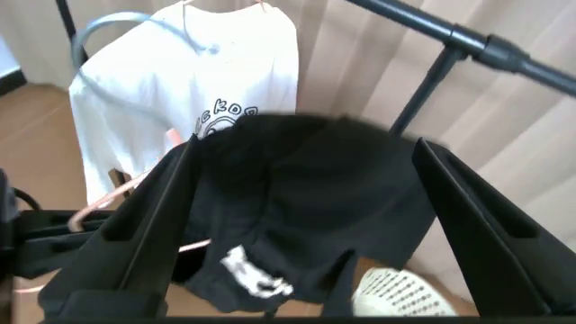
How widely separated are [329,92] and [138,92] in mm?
566

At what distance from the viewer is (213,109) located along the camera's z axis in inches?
24.35

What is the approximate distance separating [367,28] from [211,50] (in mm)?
431

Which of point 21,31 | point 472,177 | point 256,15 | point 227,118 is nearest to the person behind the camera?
point 472,177

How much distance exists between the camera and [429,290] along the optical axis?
3.587 feet

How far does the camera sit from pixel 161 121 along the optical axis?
0.559 metres

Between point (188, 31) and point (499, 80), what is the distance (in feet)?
2.283

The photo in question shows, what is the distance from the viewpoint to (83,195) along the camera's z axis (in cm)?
129.7

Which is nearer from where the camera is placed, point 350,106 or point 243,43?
point 243,43

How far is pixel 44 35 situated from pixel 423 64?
5.169 ft

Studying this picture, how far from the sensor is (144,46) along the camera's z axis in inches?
17.65

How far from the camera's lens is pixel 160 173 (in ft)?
0.381

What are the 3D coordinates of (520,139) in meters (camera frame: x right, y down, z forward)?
(0.617, -0.056, 0.766)

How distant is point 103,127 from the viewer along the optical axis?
19.42 inches

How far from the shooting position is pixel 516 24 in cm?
60.5

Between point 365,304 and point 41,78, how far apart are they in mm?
2008

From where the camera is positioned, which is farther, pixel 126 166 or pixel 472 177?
pixel 126 166

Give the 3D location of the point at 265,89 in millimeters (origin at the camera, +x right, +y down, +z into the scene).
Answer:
(-45, -145, 598)

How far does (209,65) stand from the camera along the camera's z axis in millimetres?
521

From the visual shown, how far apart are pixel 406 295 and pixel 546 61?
0.950 meters

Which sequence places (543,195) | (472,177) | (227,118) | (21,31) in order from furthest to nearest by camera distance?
1. (21,31)
2. (543,195)
3. (227,118)
4. (472,177)

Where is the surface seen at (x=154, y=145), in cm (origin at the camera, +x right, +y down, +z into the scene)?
(-27.1, -3.1, 59.2)

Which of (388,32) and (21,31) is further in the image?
(21,31)
